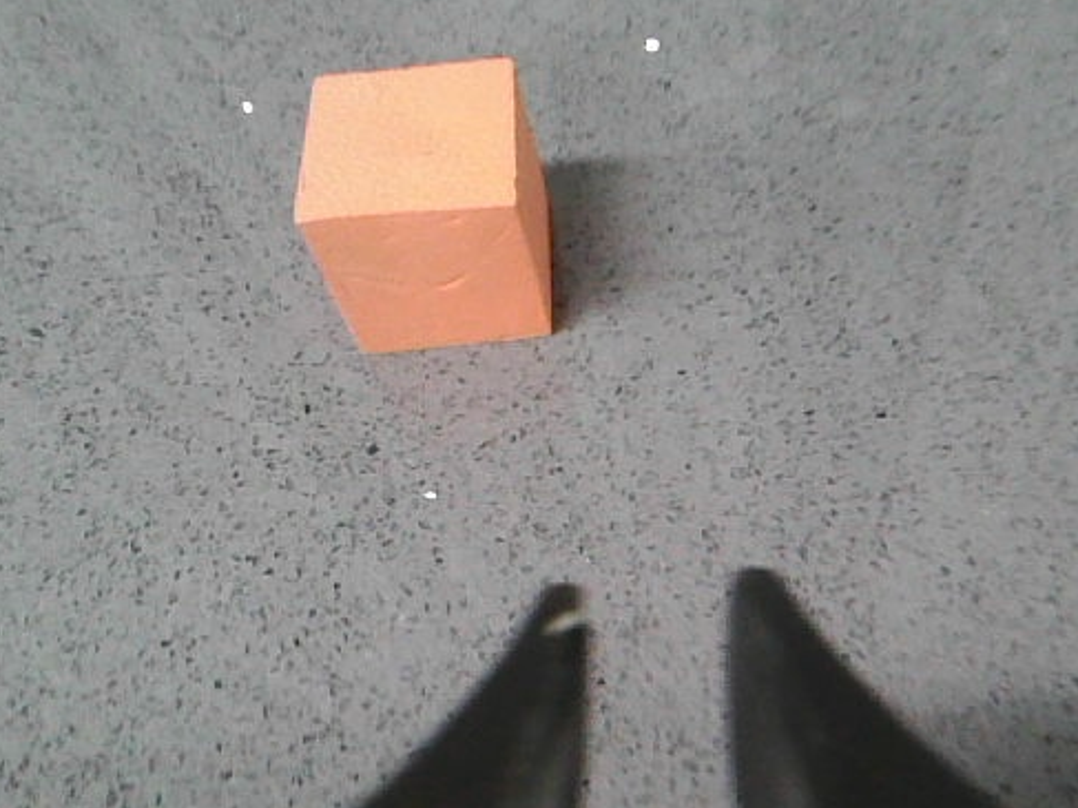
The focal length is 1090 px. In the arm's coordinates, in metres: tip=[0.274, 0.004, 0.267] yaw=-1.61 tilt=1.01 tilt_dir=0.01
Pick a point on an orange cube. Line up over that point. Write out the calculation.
Orange cube: pixel (421, 198)
Where the gripper would land: below the image
Offset right in the image ≈ -0.074 m
Offset up in the image ≈ 0.168 m
Image right, in the arm's axes = (cos(yaw), sin(yaw)) = (cos(-1.61), sin(-1.61)) = (-0.039, -0.999)
Image up, in the arm's axes = (-sin(yaw), cos(yaw)) = (0.999, -0.039)
Move = offset right × image right + offset up × image up = -0.074 × (-0.039, -0.999) + 0.168 × (0.999, -0.039) = (0.171, 0.067) m
Goal = tip + move = (0.274, 0.004) + (0.171, 0.067) = (0.445, 0.071) m
Distance to move = √(0.171² + 0.067²) = 0.184 m
Lined up before moving (within 0.02 m)? 0.184 ≥ 0.02, so no
